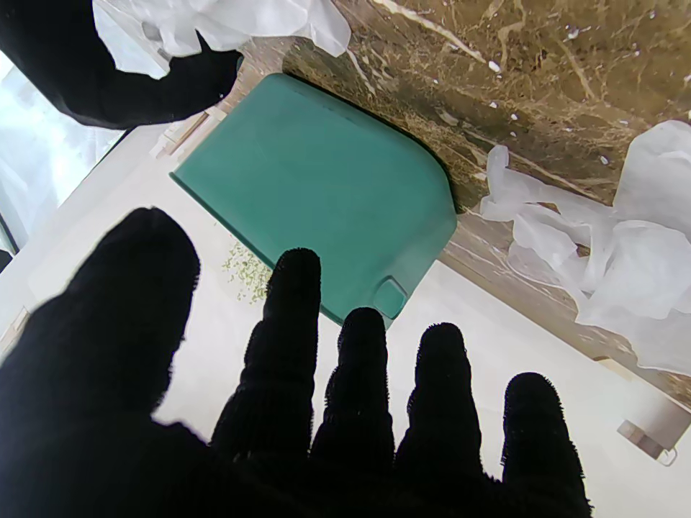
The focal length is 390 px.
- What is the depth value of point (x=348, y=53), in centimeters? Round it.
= 27
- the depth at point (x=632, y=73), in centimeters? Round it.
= 15
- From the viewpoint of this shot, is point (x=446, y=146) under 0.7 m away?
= Yep.
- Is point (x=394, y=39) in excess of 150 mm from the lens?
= Yep.
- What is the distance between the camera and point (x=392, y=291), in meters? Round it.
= 0.33
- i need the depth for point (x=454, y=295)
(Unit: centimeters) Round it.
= 64
